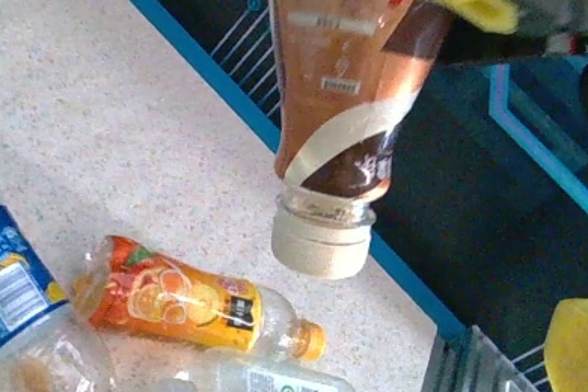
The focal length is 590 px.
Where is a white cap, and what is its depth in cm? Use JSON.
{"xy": [311, 248], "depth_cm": 18.6}
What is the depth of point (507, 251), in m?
0.680
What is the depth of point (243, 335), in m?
0.426
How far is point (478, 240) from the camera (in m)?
0.691
